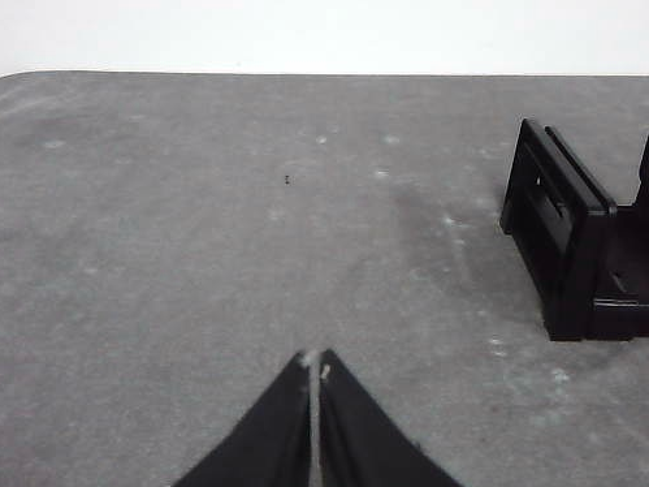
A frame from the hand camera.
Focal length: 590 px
Prompt: the spot at pixel (111, 190) further than 80 centimetres from cam
1. Yes
2. No
Response: 2

Prompt: From where the camera is, is the spot at pixel (271, 327) the more distant one compared to the spot at pixel (585, 121)?
1. No
2. Yes
Response: 1

Prompt: what is distance between the spot at pixel (328, 65) and the spot at pixel (129, 1)
1. 3 centimetres
2. 6 centimetres
3. 24 centimetres
4. 11 centimetres
Response: 3

Prompt: Give the depth of the spot at pixel (328, 65) relative to the camera.
1. 70 centimetres
2. 34 centimetres
Response: 1

Prompt: i need the depth for the spot at pixel (24, 474)
1. 13 centimetres
2. 24 centimetres
Response: 2

